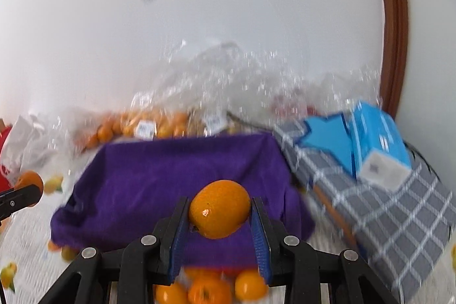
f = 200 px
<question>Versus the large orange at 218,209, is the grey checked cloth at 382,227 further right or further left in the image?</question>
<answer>Right</answer>
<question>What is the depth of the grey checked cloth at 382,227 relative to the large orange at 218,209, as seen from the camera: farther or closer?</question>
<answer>Farther</answer>
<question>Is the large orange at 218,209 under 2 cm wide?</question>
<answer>Nope</answer>
